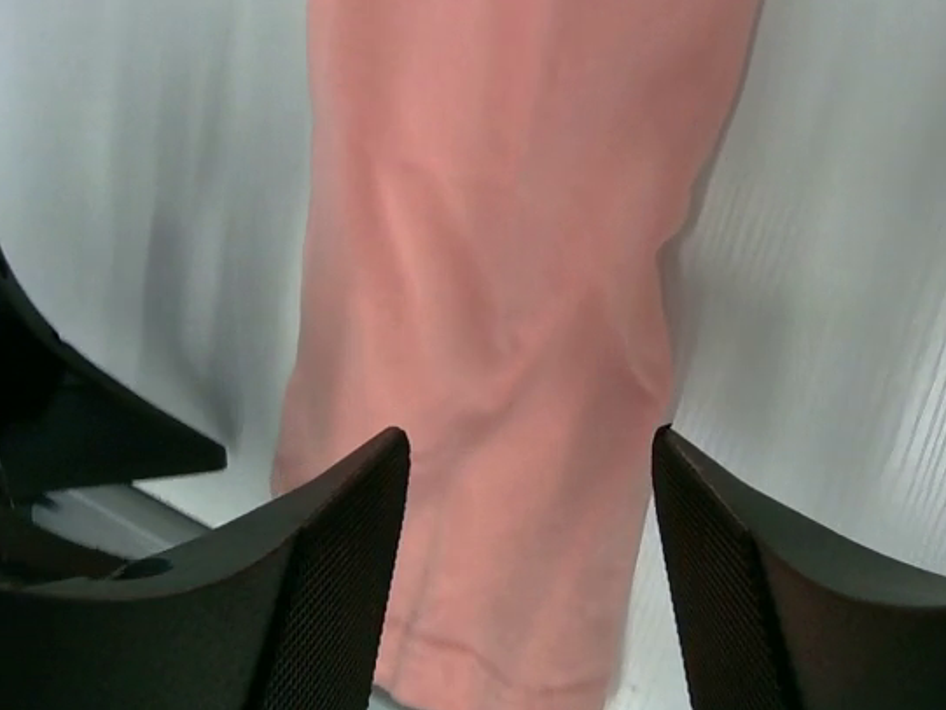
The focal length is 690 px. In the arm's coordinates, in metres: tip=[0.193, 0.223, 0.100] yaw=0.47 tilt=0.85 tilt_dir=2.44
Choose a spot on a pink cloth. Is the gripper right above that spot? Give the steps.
Pink cloth: at (523, 91)
Going straight down, the gripper lands at: (638, 380)
Error right in the picture ≈ -0.038 m
Error up in the picture ≈ 0.095 m
Picture right, in the arm's axes = (cos(yaw), sin(yaw)) = (cos(0.47), sin(0.47)) = (0.892, 0.453)
Picture up, in the arm's axes = (-sin(yaw), cos(yaw)) = (-0.453, 0.892)
Move = error right * picture right + error up * picture up = -0.038 * (0.892, 0.453) + 0.095 * (-0.453, 0.892) = (-0.077, 0.068) m
Goal = tip + move = (0.193, 0.223) + (-0.077, 0.068) = (0.116, 0.291) m
Distance to move = sqrt((-0.077)^2 + 0.068^2) = 0.103 m
Lined up (within 0.02 m)? 0.103 >= 0.02, so no
